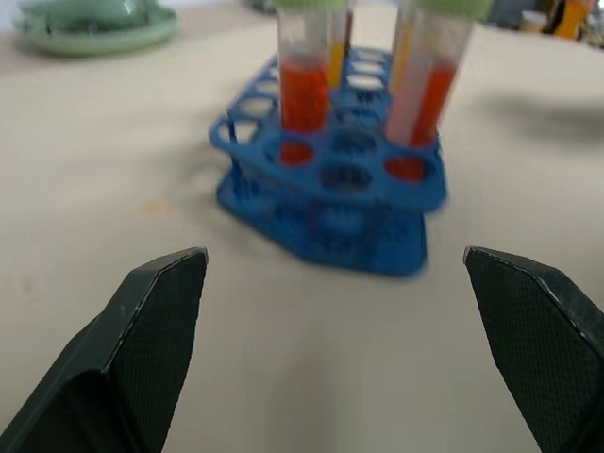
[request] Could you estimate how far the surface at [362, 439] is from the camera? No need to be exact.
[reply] 12 centimeters
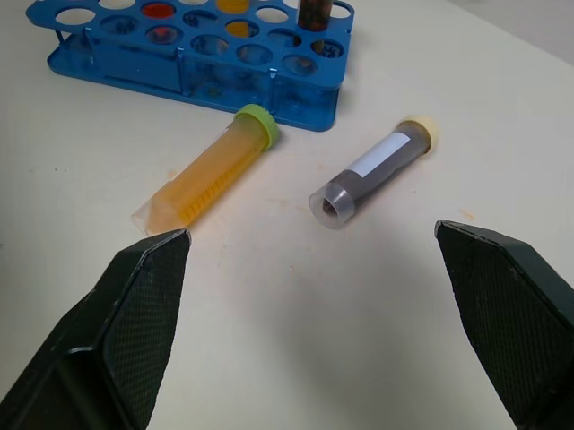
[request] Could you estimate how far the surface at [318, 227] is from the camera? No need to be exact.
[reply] 24 centimeters
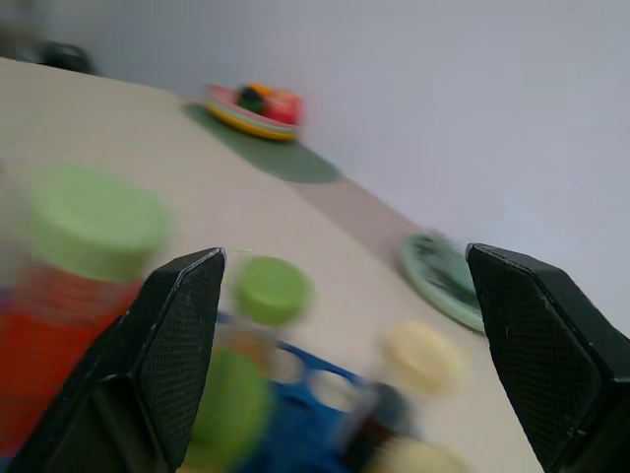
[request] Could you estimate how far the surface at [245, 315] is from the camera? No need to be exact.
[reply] 16 centimeters
